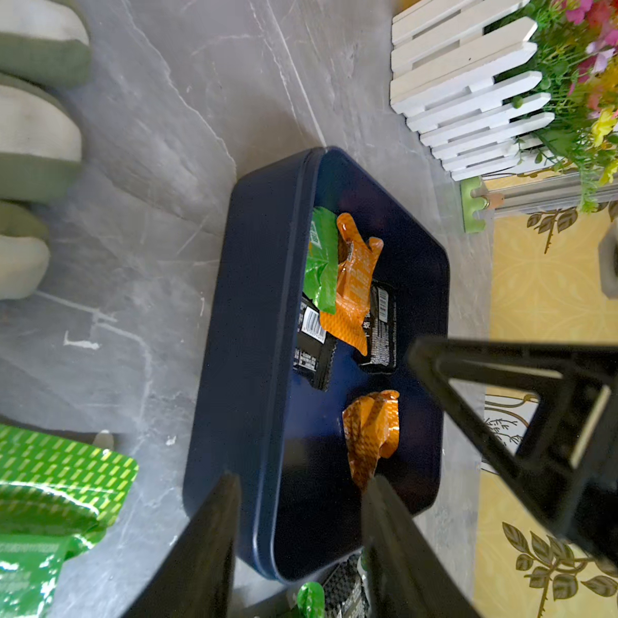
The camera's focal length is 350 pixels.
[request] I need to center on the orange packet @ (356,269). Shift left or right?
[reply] right
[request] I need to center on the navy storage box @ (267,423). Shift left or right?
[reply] left
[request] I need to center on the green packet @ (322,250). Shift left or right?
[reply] right
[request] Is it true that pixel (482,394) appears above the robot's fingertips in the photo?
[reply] yes
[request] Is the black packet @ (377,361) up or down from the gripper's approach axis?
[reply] down
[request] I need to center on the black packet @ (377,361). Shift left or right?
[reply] right
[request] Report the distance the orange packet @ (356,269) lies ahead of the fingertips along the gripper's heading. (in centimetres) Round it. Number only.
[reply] 18
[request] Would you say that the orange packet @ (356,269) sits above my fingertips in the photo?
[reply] yes
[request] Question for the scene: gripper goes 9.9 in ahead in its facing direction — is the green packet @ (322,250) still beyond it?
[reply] no
